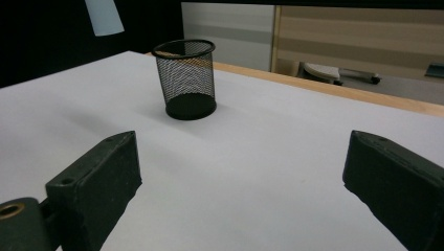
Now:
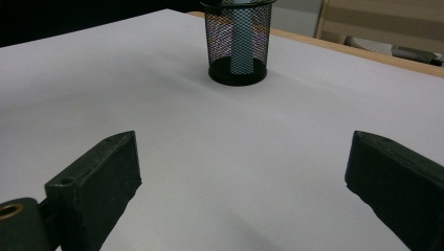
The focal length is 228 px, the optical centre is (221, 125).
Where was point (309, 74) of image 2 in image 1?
[253, 104]
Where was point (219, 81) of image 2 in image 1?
[174, 116]
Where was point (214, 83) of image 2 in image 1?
[169, 118]
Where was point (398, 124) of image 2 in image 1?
[320, 141]
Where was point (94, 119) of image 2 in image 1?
[58, 162]
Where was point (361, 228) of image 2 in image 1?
[286, 228]
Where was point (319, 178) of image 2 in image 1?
[256, 192]
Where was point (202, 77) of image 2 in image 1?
[159, 114]
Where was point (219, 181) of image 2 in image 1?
[173, 205]
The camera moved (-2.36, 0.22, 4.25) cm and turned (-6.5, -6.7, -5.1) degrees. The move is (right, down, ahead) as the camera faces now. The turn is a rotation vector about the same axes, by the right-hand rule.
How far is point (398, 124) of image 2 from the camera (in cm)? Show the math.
Same point in image 1: (320, 141)
Lens distortion: small
Without the rotation = (320, 141) rotated by (6.5, 6.7, 5.1) degrees = (352, 126)
Shift in x = 352 - 398 = -46 px
Pixels from centre = 352 - 221 = 131 px
Depth = (focal length * move right - pixels from centre * move ahead) / shift = (228 * (-2.36) - 131 * 4.25) / (-46) = (-538.08 - 556.75) / (-46) = -1094.83 / (-46) = 23.8 cm
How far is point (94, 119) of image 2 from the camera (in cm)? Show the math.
Same point in image 1: (58, 162)
Lens distortion: small
Without the rotation = (58, 162) rotated by (6.5, 6.7, 5.1) degrees = (95, 122)
Shift in y = 122 - 119 = 3 px, too small to triangulate
Estimated depth: about 24.8 cm
